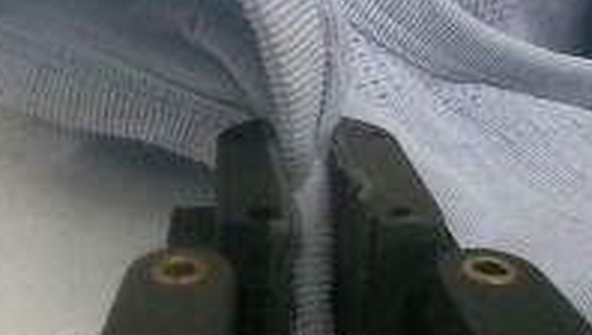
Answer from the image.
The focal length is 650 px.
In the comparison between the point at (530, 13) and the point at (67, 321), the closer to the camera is the point at (67, 321).
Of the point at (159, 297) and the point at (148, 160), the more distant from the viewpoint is the point at (148, 160).
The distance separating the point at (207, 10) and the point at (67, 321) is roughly 6 cm.
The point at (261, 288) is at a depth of 8 cm.
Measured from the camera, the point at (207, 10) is 12 cm away.
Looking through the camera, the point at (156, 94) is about 12 cm away.
